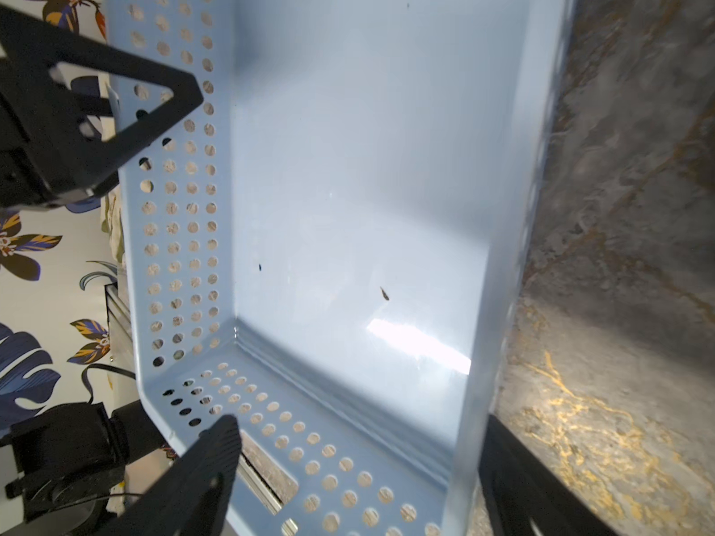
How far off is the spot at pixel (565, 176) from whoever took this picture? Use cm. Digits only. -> 12.3
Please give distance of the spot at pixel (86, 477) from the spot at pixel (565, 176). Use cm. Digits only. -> 46.5
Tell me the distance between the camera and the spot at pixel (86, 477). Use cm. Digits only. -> 30.7
